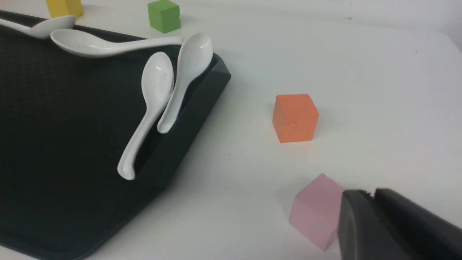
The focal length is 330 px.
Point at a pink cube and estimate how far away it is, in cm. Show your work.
Pixel: (313, 213)
Opposite edges: (301, 234), (341, 186)
Size in pixels = √((341 − 301)² + (234 − 186)²) = 62 px
Physical size ≈ 4.6 cm
Distance from the camera = focal length × physical size / size in pixels = 330 × 4.6 / 62 = 24.5 cm
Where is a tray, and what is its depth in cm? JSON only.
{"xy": [54, 126], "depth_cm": 32.4}
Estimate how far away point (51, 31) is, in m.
0.43
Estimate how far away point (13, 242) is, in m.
0.23
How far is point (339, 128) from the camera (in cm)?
34.1
